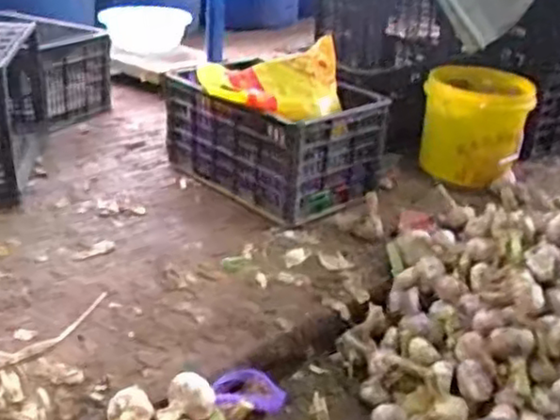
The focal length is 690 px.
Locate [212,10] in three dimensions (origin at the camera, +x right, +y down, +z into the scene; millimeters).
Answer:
(-212, -618, 2127)

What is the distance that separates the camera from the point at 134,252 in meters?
1.296

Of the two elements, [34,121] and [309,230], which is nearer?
[309,230]

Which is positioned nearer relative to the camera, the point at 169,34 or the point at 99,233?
the point at 99,233

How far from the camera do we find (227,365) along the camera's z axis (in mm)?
1105

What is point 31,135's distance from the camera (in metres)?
1.820

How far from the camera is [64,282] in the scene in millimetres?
1197

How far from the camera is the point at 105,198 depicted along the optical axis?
59.13 inches

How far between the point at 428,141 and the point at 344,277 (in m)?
0.665

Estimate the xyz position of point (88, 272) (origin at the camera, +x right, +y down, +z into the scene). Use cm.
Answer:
(-34.3, 11.2, 122.6)

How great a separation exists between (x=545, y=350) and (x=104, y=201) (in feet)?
2.972

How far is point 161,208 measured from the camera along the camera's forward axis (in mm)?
1482

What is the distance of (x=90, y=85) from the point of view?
1981 mm

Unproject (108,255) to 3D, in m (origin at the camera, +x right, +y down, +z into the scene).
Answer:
(-0.322, 0.085, 1.283)

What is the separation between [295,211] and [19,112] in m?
0.834

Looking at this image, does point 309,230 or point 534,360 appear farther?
point 309,230

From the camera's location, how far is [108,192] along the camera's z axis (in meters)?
1.527

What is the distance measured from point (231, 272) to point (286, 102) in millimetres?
420

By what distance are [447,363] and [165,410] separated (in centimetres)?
46.6

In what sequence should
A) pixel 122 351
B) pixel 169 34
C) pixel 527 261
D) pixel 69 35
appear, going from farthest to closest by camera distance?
pixel 169 34
pixel 69 35
pixel 527 261
pixel 122 351

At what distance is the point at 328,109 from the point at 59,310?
734 millimetres

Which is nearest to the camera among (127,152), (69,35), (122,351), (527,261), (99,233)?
(122,351)

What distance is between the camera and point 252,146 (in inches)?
57.11
